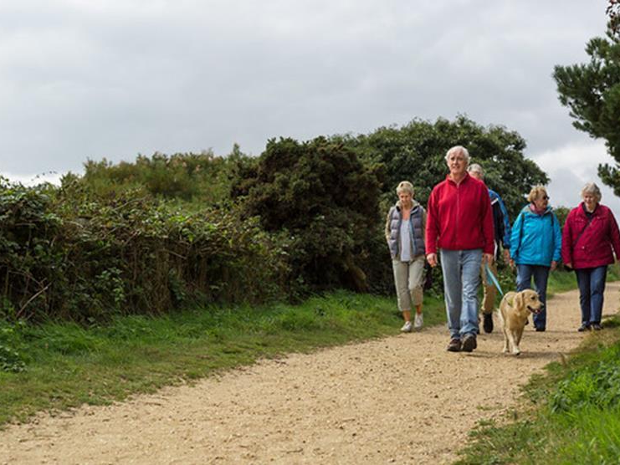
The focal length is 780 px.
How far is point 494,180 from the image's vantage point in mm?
26060

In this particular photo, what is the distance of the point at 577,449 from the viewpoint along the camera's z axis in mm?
4036

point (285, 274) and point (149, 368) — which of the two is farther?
point (285, 274)

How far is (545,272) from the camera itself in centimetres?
1149

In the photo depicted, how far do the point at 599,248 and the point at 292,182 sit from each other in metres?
5.90

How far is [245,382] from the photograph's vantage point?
774 cm

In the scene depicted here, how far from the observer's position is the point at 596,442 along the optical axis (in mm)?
4031

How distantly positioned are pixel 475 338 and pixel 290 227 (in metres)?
6.31

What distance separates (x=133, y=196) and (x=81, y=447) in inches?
274

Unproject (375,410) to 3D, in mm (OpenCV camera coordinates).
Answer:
(538, 1465, 6419)

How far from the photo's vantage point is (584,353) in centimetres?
848

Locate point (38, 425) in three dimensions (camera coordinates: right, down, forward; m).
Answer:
(-1.99, 1.41, 5.75)

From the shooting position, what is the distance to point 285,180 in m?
15.0

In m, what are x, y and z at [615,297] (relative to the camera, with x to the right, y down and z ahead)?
(8.37, 1.78, 21.26)

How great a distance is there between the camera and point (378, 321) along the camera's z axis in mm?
12955

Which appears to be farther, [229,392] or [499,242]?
[499,242]

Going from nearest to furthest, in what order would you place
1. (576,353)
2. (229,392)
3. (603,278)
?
(229,392), (576,353), (603,278)

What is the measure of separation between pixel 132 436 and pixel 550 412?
2887 mm

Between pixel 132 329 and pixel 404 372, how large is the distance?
3.38 m

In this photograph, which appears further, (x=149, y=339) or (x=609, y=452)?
(x=149, y=339)

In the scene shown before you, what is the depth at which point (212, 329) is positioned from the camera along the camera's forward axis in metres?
10.2

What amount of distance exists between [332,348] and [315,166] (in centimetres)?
569

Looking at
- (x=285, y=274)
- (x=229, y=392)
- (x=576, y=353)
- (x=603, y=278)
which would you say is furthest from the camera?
(x=285, y=274)
